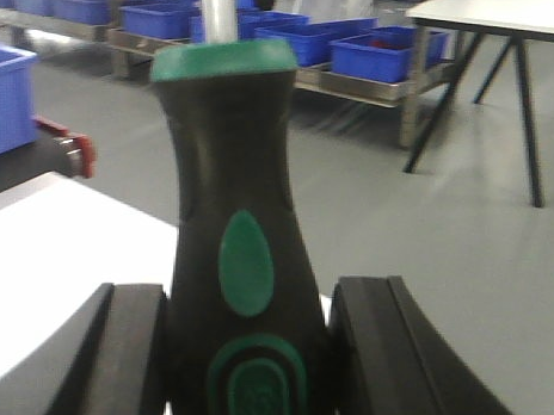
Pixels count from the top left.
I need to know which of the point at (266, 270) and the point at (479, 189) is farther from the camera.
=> The point at (479, 189).
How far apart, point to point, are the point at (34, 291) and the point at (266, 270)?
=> ~79 centimeters.
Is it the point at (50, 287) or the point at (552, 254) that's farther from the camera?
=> The point at (552, 254).
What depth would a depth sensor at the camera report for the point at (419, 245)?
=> ~214 centimeters.
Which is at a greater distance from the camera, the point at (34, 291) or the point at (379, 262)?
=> The point at (379, 262).
